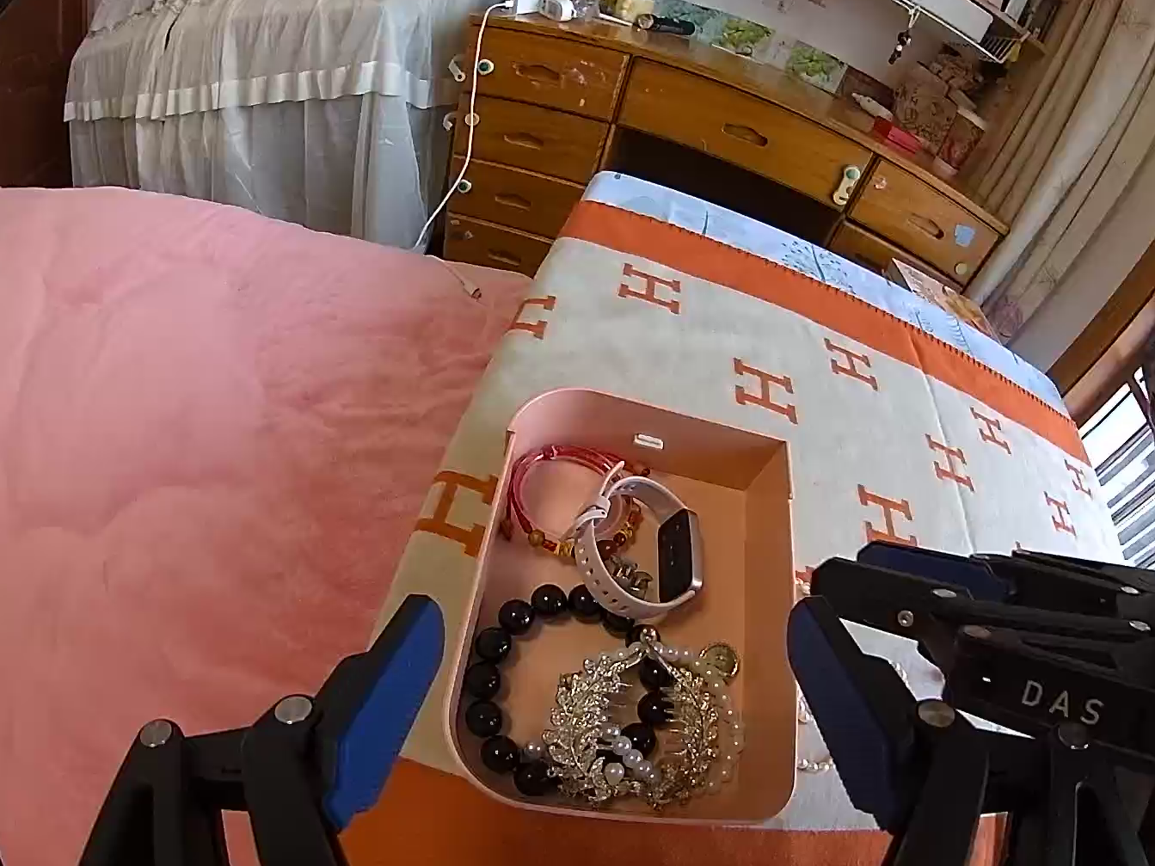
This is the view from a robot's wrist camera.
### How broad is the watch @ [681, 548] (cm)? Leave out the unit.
6.0

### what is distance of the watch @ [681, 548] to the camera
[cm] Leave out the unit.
23.5

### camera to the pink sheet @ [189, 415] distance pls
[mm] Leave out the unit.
362

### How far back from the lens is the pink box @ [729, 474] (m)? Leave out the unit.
0.277

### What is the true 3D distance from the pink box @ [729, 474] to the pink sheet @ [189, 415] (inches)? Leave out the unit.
17.7

